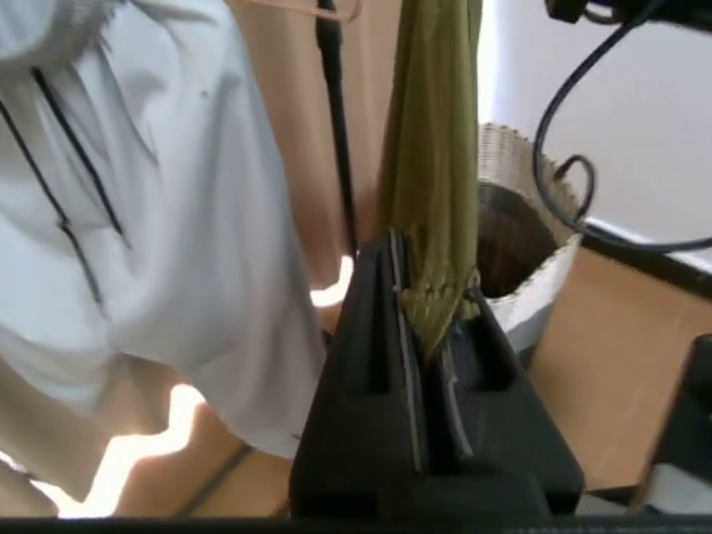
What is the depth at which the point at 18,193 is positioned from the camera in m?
0.329

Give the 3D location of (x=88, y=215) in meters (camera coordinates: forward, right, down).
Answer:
(0.339, -0.186, -0.036)

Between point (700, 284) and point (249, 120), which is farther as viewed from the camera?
point (700, 284)

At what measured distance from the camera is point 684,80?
3.463 ft

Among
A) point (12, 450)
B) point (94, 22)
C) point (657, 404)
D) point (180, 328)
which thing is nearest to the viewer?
point (94, 22)

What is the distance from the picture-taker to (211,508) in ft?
2.951

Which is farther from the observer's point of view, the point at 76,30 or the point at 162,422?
the point at 162,422

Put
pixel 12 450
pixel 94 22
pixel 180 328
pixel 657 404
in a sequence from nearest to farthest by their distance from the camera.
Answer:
pixel 94 22, pixel 180 328, pixel 12 450, pixel 657 404

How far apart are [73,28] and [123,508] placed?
919 millimetres

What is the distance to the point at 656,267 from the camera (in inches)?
50.78

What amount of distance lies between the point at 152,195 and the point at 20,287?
0.488ft

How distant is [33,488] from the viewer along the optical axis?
753 millimetres

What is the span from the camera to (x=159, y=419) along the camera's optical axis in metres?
0.926

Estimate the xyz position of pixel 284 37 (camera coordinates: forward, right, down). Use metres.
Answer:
(0.739, -0.109, -0.352)

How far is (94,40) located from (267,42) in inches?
20.40

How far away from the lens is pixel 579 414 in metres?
1.004

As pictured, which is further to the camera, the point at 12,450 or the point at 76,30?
the point at 12,450

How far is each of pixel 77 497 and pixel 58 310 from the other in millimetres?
610

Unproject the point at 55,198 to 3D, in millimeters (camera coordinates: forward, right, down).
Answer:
(330, -203, -47)

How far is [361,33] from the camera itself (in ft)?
2.730

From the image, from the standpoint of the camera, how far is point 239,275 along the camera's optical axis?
0.381 meters

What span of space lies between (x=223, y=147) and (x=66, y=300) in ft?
0.651

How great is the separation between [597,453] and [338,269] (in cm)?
65.7
